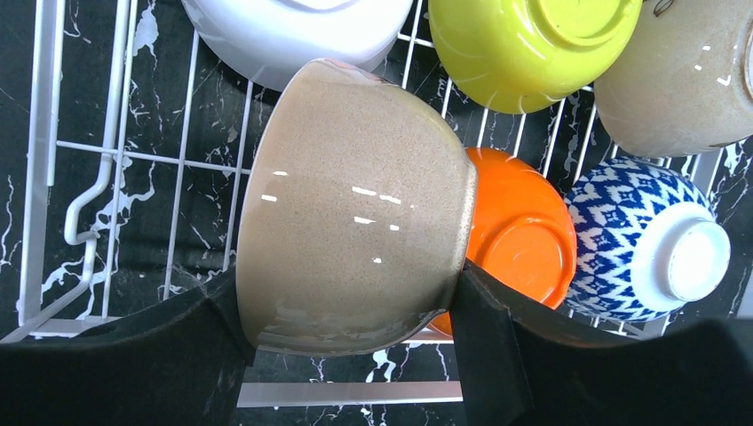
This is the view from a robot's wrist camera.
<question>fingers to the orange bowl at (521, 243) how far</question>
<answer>About 8.6 cm.</answer>
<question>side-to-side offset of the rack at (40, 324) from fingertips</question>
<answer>Looks like 14.7 cm left.</answer>
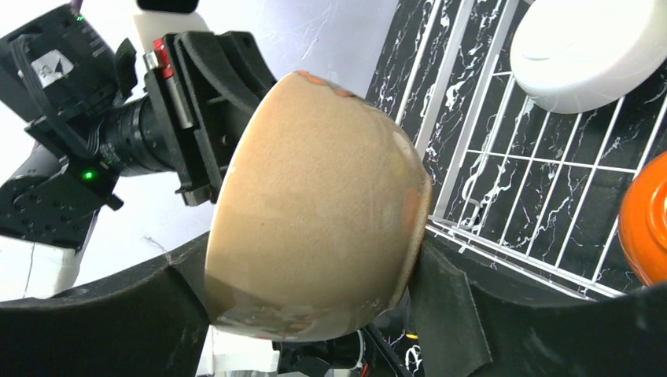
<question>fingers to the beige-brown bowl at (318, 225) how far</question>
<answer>About 5.4 cm.</answer>
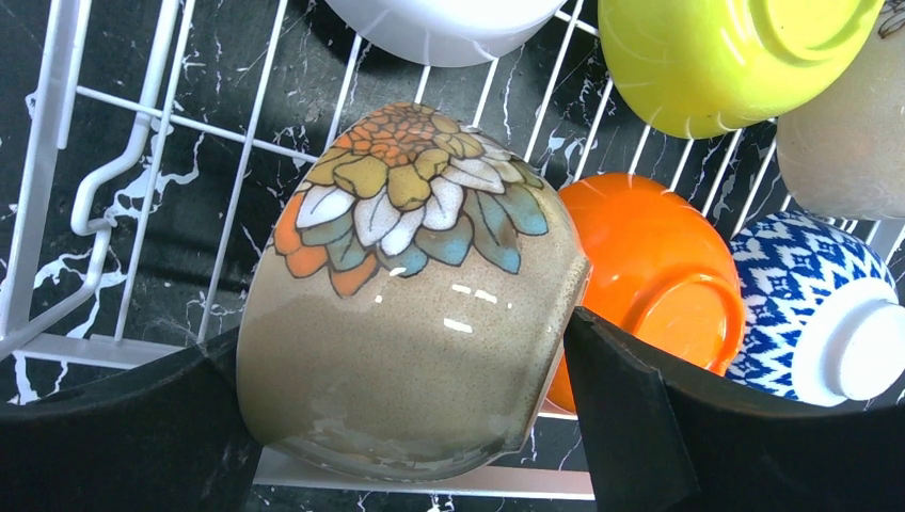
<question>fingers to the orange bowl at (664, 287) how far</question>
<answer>About 8.7 cm.</answer>
